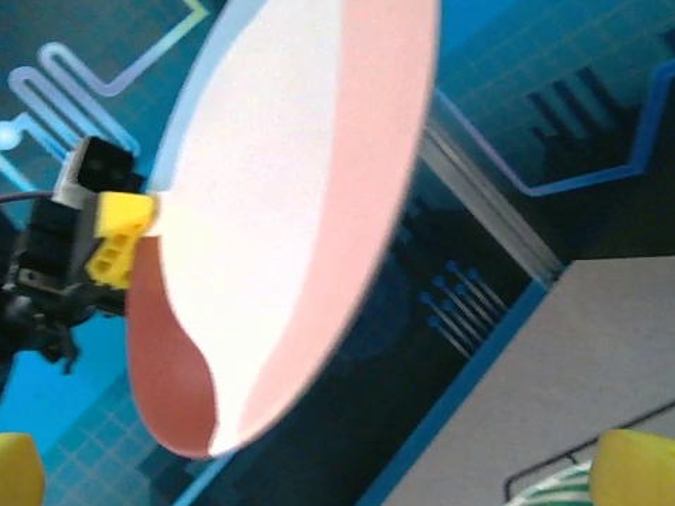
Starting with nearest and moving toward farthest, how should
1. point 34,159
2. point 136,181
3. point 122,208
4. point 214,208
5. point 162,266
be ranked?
point 214,208, point 162,266, point 122,208, point 136,181, point 34,159

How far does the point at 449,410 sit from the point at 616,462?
2.747 feet

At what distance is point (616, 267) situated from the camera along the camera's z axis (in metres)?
0.841

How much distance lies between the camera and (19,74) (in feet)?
2.449

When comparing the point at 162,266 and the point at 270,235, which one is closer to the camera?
the point at 270,235

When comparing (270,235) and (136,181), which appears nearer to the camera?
(270,235)

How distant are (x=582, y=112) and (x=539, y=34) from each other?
0.371 feet

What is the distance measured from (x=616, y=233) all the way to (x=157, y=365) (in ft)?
2.457

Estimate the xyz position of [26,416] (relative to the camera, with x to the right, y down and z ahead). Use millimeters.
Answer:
(-427, 225, 732)

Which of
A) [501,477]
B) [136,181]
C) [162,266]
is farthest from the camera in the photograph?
[501,477]

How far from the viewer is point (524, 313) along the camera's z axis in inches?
37.49

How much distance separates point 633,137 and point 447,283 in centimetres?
37.6

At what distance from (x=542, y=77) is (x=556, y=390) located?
40.1 cm

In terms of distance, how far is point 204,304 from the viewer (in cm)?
24.9

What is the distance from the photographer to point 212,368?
222 mm

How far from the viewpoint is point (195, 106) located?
13.06 inches

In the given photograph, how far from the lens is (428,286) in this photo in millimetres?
941

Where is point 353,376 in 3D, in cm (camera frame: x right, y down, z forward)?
(2.4, 19.8, 88.9)

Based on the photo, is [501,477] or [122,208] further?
[501,477]

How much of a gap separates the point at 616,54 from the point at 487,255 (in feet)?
1.430

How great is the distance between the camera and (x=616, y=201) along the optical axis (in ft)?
2.532

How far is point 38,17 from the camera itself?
2.482 ft

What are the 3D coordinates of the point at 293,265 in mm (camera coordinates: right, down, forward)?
(-16, 4, 197)
